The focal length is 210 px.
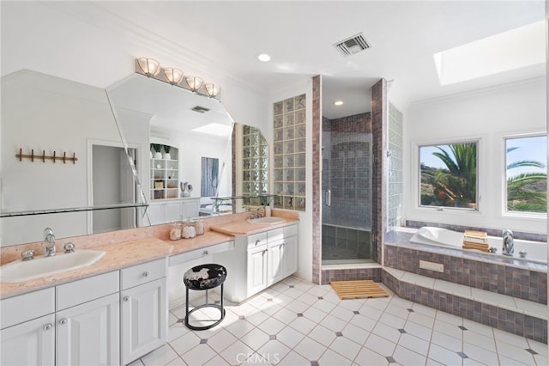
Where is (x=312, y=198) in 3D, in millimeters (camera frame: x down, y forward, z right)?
(203, 2877, 517)

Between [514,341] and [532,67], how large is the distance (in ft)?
10.1

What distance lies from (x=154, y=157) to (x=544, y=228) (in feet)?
16.1

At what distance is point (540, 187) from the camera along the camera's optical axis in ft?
9.56

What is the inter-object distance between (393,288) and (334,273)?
701mm

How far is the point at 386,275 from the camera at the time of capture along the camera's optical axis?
2.78 meters

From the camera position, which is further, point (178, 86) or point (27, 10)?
point (178, 86)

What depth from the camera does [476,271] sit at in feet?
7.53

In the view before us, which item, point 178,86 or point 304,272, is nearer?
point 178,86

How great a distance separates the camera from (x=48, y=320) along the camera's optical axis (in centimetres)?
117

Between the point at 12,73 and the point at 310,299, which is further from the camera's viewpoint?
the point at 310,299

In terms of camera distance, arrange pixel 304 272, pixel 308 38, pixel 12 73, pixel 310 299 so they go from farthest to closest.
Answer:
pixel 304 272 → pixel 310 299 → pixel 308 38 → pixel 12 73

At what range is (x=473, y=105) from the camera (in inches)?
130

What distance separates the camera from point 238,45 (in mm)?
2102

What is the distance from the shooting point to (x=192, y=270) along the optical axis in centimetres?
209

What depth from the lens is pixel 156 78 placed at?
2.06m

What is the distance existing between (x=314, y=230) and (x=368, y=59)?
7.03 feet

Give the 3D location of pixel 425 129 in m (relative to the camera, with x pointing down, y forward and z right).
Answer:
(-0.94, 3.72, 2.65)

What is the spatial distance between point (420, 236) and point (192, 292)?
3106mm

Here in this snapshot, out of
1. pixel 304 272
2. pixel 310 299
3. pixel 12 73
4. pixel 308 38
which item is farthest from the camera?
pixel 304 272

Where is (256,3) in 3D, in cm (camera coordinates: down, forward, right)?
(-136, 160, -14)

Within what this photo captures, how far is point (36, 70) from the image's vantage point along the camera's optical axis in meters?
1.49

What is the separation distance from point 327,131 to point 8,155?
4.00m
